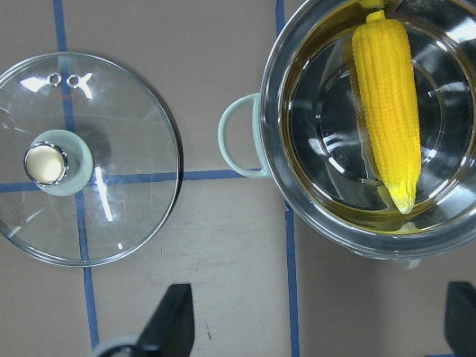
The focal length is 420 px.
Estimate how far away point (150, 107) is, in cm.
46.4
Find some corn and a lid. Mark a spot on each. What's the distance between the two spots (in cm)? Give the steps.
Corn: pixel (381, 51), depth ≈ 37.0 cm
Lid: pixel (87, 148), depth ≈ 43.8 cm
Difference across the image ≈ 30.1 cm
Depth difference = 43.8 - 37.0 = 6.8 cm
Distance = sqrt(difference across the image^2 + depth difference^2) = sqrt(30.1^2 + 6.8^2) = 30.9 cm
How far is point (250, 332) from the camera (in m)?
0.50
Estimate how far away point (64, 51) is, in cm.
45.7
